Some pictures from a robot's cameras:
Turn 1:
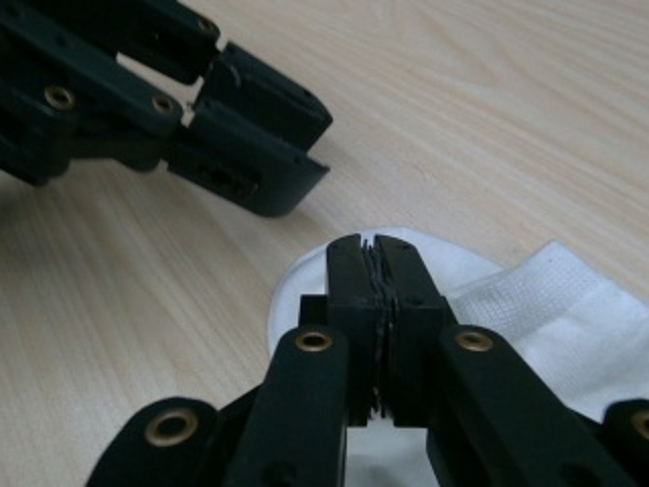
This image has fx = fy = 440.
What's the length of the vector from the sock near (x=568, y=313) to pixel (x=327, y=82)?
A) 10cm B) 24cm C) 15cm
C
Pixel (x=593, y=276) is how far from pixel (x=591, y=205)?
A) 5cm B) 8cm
B
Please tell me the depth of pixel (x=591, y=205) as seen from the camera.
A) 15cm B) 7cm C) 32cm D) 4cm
A
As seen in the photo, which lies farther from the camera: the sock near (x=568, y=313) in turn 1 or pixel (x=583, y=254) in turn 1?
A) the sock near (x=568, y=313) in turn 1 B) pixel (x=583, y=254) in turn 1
B
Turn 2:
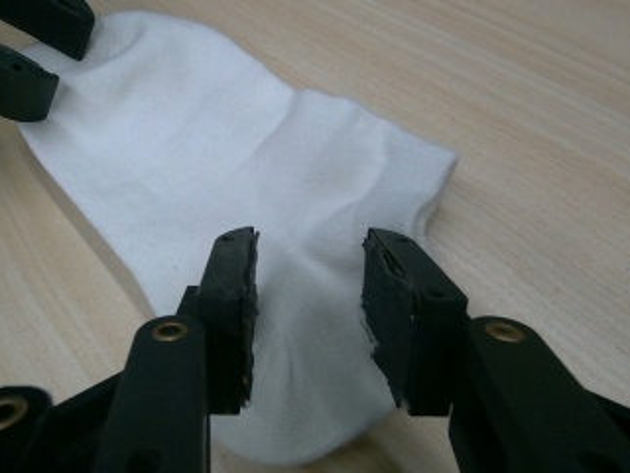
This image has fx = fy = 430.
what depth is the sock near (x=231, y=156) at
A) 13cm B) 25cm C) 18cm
A
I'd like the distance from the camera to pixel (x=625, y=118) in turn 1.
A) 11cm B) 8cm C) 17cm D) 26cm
C
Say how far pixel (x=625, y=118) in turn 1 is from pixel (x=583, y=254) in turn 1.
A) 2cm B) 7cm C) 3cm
B
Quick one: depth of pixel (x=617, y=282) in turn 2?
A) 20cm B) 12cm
B
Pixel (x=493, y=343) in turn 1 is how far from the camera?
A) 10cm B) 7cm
B
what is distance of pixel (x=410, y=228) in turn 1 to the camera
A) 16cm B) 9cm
A
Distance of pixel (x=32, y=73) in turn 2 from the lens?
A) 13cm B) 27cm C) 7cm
A
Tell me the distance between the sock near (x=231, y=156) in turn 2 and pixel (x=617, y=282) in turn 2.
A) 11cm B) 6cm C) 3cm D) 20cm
A
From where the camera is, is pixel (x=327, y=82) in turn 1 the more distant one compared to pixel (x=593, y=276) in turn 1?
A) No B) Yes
B
